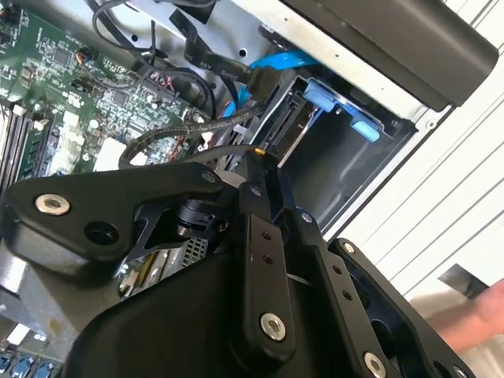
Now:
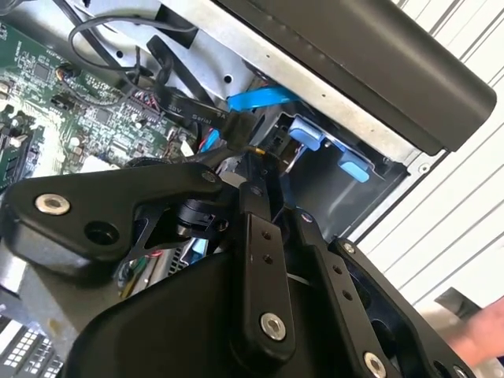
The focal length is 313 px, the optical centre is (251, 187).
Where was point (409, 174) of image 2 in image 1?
[417, 130]
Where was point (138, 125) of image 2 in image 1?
[154, 106]
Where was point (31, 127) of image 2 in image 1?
[52, 111]
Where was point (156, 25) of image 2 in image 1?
[175, 2]
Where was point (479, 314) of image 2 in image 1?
[486, 292]
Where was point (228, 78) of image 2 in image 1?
[243, 52]
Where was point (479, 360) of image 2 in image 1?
[487, 336]
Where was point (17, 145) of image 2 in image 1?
[40, 128]
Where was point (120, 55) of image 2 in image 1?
[135, 39]
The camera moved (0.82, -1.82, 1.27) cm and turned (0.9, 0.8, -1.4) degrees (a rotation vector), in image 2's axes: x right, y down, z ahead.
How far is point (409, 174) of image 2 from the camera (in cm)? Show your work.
Match in image 1: (417, 130)
Lens distortion: small
Without the rotation = (417, 130) rotated by (-0.9, -0.8, 1.4) degrees = (412, 139)
Parallax in y = 139 - 174 = -35 px
Pixels from centre = 139 - 187 = -48 px
Depth = (focal length · move down - pixels from centre · move ahead) / parallax = (313 · (-1.82) - (-48) · 1.27) / (-35) = (-569.66 - (-60.96)) / (-35) = -508.7 / (-35) = 14.5 cm
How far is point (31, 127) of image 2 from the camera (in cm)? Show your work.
Match in image 1: (52, 111)
Lens distortion: small
Without the rotation = (52, 111) rotated by (-0.9, -0.8, 1.4) degrees = (48, 111)
Parallax in x = 48 - 31 = 17 px
Pixels from centre = 48 - 251 = -203 px
Depth = (focal length · move right - pixels from centre · move ahead) / parallax = (313 · 0.82 - (-203) · 1.27) / 17 = (256.66 - (-257.81)) / 17 = 514.47 / 17 = 30.3 cm
